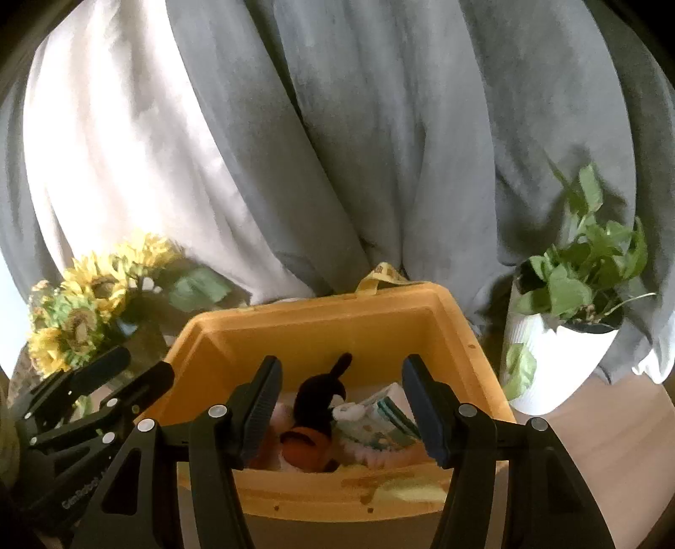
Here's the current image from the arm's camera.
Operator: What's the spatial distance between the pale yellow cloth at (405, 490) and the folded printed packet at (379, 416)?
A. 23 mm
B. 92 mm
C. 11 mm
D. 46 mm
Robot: B.
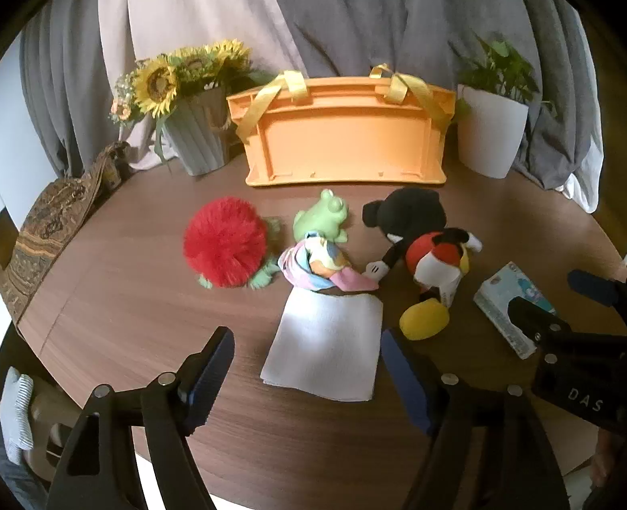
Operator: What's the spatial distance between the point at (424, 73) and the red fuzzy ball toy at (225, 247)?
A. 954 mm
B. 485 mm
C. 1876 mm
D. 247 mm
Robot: B.
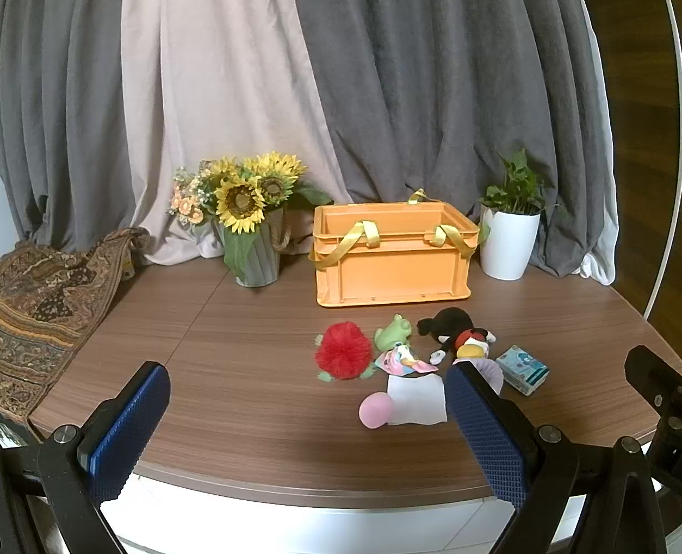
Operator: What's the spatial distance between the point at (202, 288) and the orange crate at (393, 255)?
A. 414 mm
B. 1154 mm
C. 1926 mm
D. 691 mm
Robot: A.
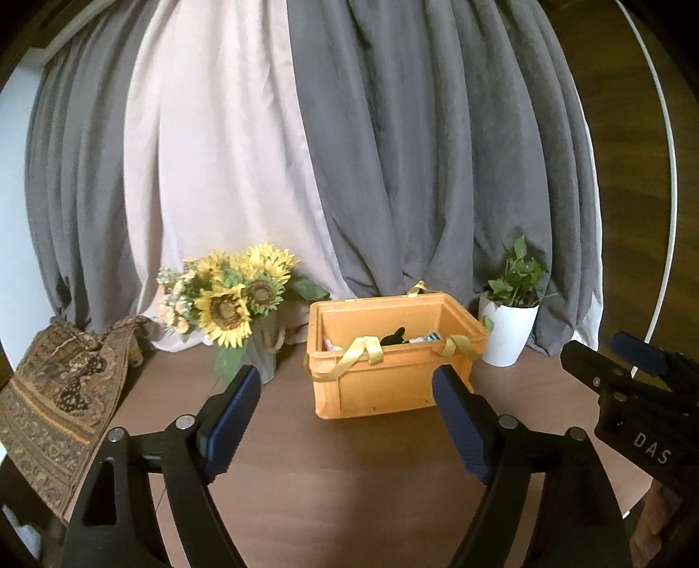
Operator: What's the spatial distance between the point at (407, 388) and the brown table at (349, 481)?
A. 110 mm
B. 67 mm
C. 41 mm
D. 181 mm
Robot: D.
